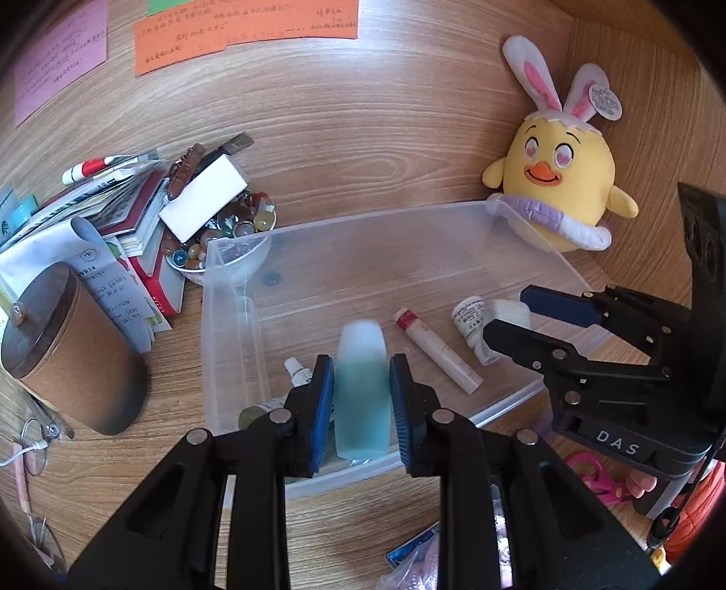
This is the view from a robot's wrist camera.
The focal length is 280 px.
<question>Is the camera closer to the point at (x=446, y=123) than to the point at (x=564, y=175)? (yes/no)</question>
<answer>No</answer>
<question>Camera-wise, the point at (x=306, y=422) or the point at (x=148, y=347), which is closer?</question>
<answer>The point at (x=306, y=422)</answer>
<question>Compute the depth of the point at (x=307, y=522) in camera coordinates. (Unit: centimeters)</question>
<answer>Around 12.5 centimetres</answer>
<question>Less than 30 centimetres between the lens and the point at (x=415, y=336)? (yes/no)</question>
<answer>Yes</answer>
